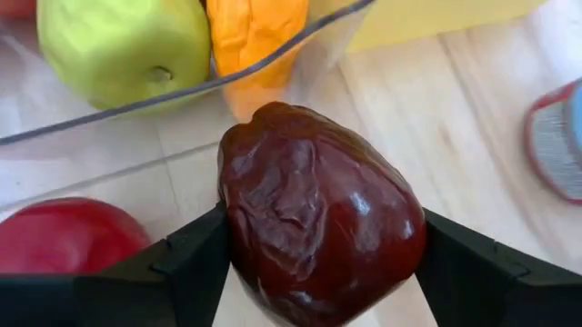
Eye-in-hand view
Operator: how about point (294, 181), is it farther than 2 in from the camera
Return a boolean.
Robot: True
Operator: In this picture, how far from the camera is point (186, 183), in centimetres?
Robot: Approx. 17.7 cm.
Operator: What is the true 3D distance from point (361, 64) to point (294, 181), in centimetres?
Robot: Approx. 14.4 cm.
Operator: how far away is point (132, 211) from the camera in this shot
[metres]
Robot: Approx. 0.172 m.
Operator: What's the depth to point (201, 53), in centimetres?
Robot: Approx. 14.4 cm.
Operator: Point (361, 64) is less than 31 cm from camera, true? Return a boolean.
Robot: True
